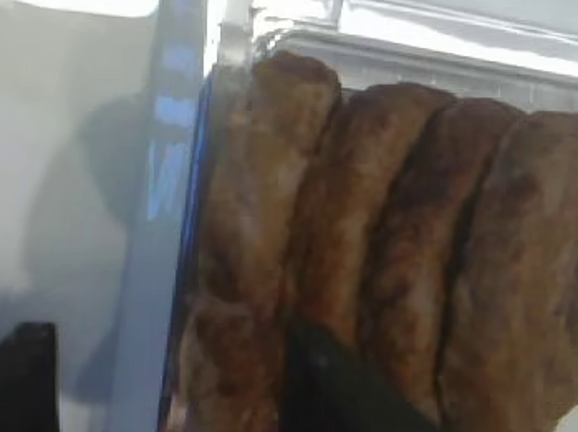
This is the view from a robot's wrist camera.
Report the depth value at the patties at x=421, y=275. Tell me briefly.
Answer: Approximately 17.6 cm.
What side-to-side motion aligns the claw with the patties at x=421, y=275? Answer in a sentence.
Answer: It comes to 5.4 cm right.
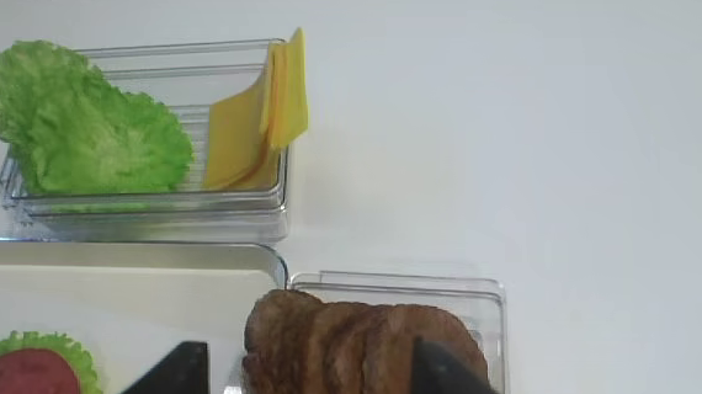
Report the depth value at the patties at x=351, y=374. Tell me briefly.
Answer: Approximately 34.2 cm.
What side-to-side motion aligns the claw with the patties at x=351, y=374? Answer in a sentence.
Answer: It comes to 2.5 cm right.
